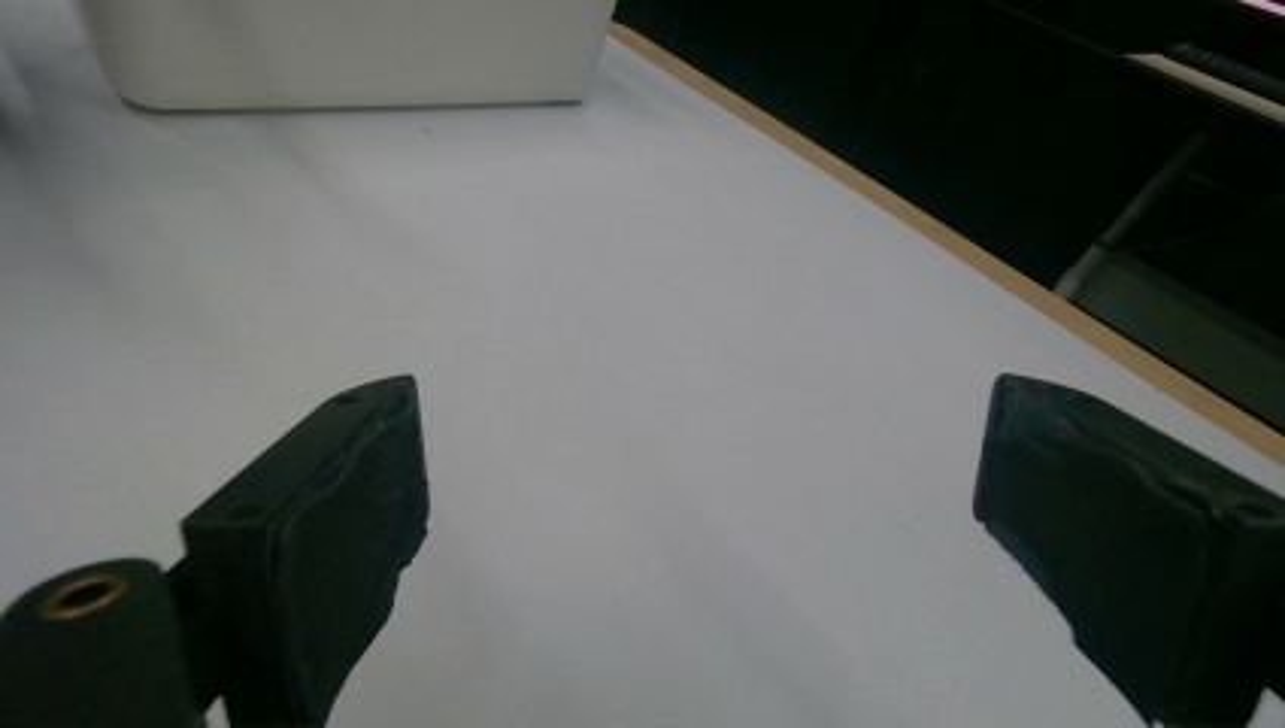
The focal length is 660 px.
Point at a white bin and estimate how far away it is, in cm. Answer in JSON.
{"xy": [195, 53], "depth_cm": 29.1}
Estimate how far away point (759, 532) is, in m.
0.218
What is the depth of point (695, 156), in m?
0.435
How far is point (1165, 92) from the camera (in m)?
0.870
